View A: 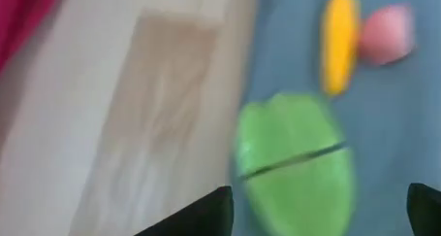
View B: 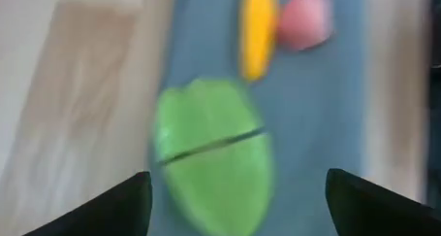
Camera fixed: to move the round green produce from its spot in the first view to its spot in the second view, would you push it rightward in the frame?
No
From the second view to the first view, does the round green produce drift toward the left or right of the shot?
Right
